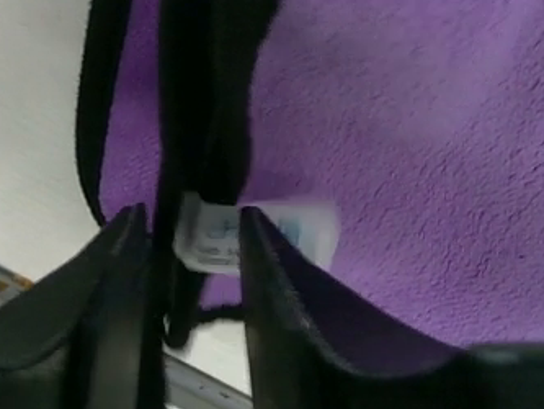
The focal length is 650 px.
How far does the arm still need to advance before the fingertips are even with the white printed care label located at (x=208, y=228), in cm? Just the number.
1.0

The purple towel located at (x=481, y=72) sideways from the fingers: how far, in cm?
right 7.0

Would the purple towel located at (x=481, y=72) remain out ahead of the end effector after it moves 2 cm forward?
Yes

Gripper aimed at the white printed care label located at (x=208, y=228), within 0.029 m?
Yes

